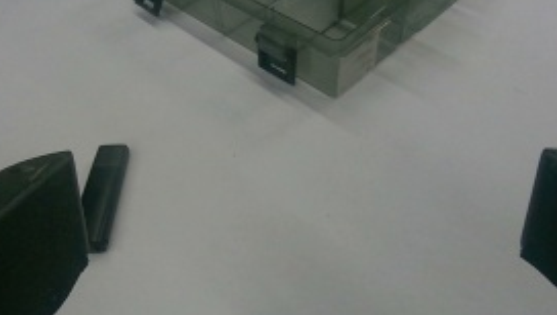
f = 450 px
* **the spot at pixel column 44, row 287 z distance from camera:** 72 millimetres.
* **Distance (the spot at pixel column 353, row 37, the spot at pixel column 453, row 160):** 80 millimetres.
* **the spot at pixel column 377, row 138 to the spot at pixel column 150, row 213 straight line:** 123 millimetres.
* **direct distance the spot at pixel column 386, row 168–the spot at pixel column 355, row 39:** 68 millimetres.
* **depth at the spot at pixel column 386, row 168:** 225 millimetres.
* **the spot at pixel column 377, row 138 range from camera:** 238 millimetres.
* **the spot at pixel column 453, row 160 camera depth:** 225 millimetres.
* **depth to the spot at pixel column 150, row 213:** 216 millimetres.
